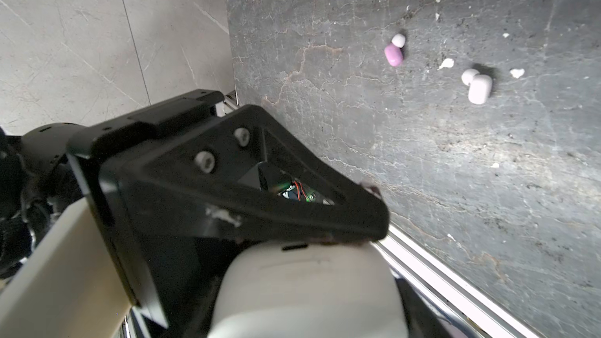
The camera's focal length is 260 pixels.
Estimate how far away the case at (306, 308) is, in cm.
7.3
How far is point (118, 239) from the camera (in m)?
0.095
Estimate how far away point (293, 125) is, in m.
0.466
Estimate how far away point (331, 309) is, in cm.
6.9
